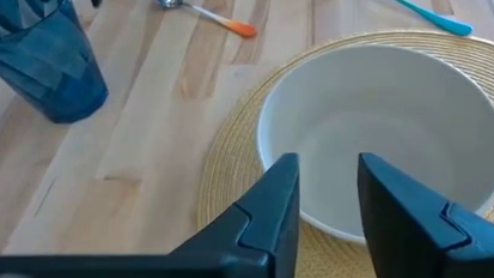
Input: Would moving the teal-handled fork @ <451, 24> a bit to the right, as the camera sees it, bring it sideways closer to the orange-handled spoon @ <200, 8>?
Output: no
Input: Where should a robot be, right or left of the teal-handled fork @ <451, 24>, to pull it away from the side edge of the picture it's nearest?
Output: left
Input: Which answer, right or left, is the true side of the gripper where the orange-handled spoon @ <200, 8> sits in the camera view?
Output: left
